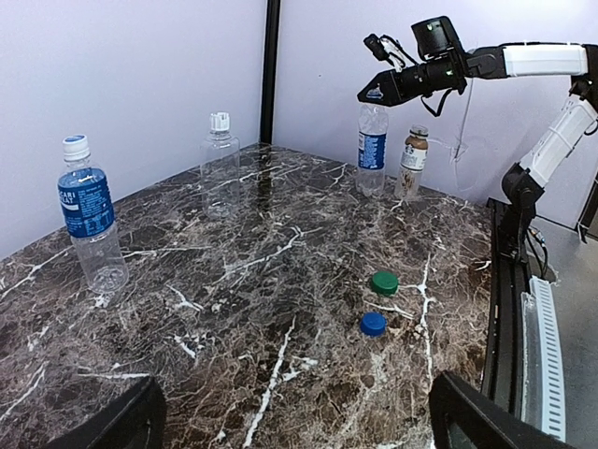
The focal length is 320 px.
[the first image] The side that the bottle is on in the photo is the left.
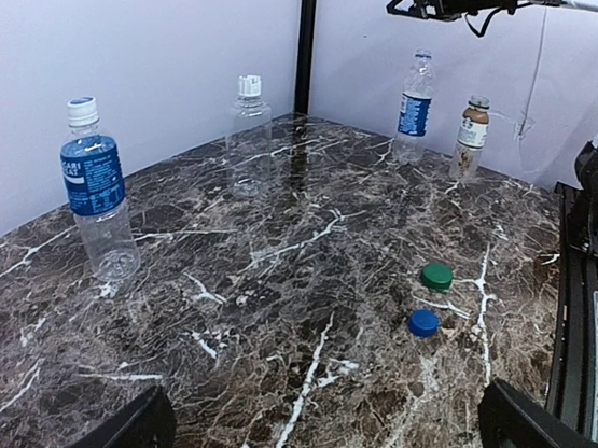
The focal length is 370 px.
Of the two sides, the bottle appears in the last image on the left.
